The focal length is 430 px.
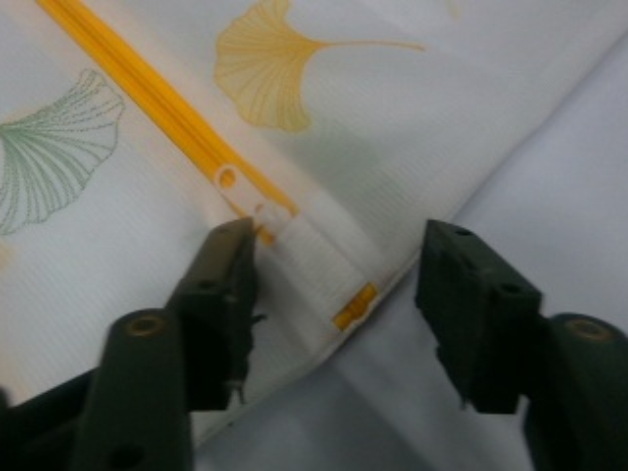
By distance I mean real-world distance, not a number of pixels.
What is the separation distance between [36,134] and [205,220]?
69 mm

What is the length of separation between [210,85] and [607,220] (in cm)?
11.9

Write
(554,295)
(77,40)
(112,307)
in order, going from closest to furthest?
(112,307), (554,295), (77,40)

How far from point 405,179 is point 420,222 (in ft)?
0.036

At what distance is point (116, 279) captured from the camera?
0.093 m

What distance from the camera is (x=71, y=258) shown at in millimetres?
94

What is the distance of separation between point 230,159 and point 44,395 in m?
0.061

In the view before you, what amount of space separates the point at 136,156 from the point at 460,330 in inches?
3.37

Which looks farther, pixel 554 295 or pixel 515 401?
pixel 554 295

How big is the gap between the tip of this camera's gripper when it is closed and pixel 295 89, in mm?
54

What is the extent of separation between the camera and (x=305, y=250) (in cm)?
9.4

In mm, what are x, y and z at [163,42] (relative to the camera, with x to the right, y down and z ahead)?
(-48, -62, 133)

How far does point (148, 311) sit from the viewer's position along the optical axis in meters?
0.068

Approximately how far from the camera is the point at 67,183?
0.119 metres

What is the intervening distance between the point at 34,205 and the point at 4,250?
0.028m

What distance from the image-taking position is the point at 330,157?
10.3cm

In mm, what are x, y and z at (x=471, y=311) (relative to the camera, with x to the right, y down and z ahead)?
(27, 13, 73)

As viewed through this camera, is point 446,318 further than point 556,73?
No

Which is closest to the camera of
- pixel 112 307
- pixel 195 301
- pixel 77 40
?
pixel 195 301

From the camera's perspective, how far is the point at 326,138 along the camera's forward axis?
0.345 ft

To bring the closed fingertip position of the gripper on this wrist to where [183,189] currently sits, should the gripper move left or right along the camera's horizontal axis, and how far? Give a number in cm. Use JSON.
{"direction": "left", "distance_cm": 3.5}

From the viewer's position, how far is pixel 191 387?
0.071m

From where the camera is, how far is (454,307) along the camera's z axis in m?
0.079

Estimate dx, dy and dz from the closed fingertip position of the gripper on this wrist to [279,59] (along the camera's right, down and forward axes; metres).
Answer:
(-0.015, -0.061, 0.019)

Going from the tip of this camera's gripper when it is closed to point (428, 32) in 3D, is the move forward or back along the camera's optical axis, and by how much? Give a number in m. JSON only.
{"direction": "forward", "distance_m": 0.025}

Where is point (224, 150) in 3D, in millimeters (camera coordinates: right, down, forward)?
(-22, -21, 102)

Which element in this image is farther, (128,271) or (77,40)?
(77,40)
